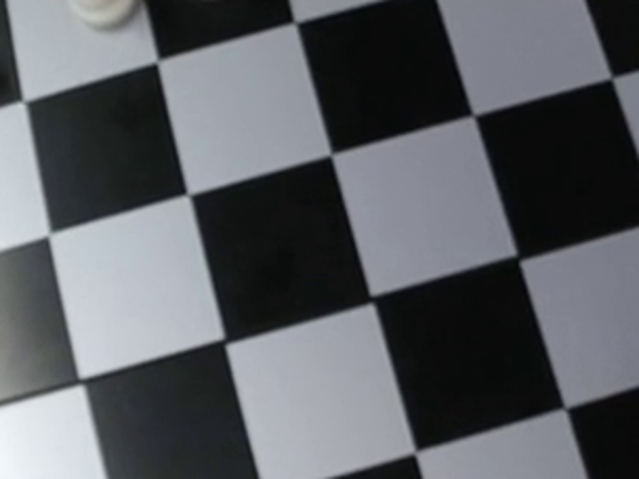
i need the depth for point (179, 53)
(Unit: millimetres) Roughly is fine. 236
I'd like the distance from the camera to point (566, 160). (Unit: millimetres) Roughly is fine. 222
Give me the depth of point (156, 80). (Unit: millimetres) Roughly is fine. 235
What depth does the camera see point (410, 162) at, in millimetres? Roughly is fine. 225
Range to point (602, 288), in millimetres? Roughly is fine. 216
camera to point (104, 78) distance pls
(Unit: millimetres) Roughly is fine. 236
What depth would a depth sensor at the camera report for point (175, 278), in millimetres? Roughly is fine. 226
